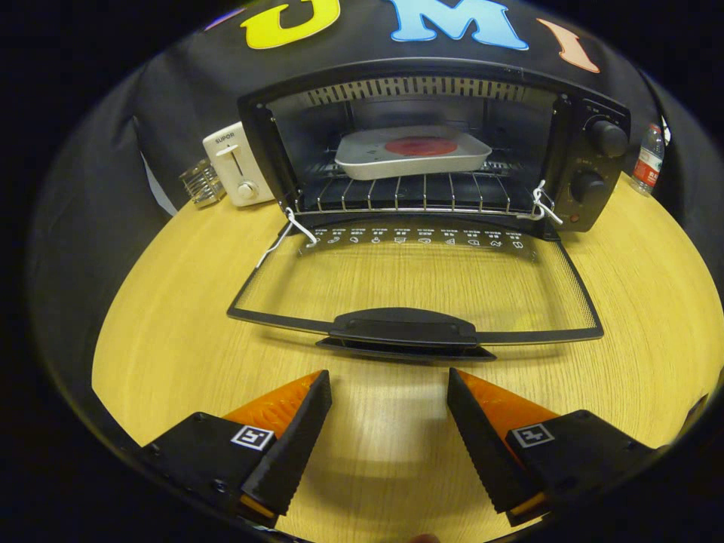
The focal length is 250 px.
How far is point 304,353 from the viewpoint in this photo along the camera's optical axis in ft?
0.561

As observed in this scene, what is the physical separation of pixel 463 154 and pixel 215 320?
29.8cm

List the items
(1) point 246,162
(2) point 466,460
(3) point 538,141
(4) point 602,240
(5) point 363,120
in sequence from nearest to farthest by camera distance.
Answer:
(2) point 466,460 → (3) point 538,141 → (4) point 602,240 → (1) point 246,162 → (5) point 363,120

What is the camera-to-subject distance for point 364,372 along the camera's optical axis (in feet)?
0.503

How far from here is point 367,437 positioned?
124 mm

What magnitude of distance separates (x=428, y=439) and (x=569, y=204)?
0.245m

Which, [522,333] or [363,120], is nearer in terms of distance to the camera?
[522,333]

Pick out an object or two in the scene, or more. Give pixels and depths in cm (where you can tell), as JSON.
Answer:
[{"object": "table", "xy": [167, 340]}, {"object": "clear glass", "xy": [200, 183]}, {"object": "door handle", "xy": [403, 329], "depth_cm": 12.2}, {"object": "toaster oven", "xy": [424, 151], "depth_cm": 20.7}, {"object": "bottle", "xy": [648, 161]}, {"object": "wire rack", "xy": [416, 194]}]

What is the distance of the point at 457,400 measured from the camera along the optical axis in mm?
110

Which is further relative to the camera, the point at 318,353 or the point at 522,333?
the point at 318,353

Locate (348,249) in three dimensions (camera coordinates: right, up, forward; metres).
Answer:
(-0.012, 0.024, 0.228)

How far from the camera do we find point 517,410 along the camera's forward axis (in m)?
0.077

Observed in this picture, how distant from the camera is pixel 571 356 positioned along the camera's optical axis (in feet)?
0.391

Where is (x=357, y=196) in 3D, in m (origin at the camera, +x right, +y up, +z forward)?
(-0.005, 0.080, 0.221)

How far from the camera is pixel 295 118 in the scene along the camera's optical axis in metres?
0.197

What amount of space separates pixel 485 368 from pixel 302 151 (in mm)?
277

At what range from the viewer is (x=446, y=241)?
0.684 ft

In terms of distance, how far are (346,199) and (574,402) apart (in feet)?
0.885
